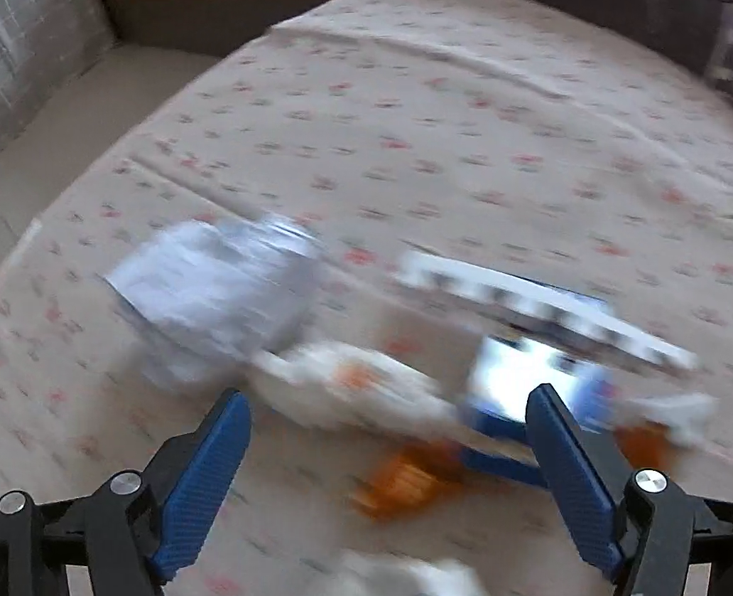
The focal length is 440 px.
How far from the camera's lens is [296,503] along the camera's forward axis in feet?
0.621

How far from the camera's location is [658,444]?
0.161 meters

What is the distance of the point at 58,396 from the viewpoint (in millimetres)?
224

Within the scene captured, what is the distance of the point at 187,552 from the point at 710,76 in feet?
1.774

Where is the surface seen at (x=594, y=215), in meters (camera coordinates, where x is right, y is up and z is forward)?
(0.141, 0.050, 0.241)

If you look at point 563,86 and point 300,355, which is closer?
point 300,355

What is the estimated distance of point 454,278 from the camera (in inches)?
8.07

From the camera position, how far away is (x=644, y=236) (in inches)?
9.13

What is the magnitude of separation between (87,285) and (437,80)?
298mm

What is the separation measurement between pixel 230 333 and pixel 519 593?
17.6cm

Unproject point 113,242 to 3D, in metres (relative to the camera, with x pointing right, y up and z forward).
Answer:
(-0.181, 0.037, 0.274)

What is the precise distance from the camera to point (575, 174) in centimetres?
25.6

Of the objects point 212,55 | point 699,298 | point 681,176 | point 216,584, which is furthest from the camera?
point 212,55

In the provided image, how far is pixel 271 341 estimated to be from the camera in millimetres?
205

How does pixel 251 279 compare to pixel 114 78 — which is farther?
pixel 114 78

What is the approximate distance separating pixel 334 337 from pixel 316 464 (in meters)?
0.066

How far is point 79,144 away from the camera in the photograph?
801 millimetres

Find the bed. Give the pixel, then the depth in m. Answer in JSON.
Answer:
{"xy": [468, 131], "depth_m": 0.281}
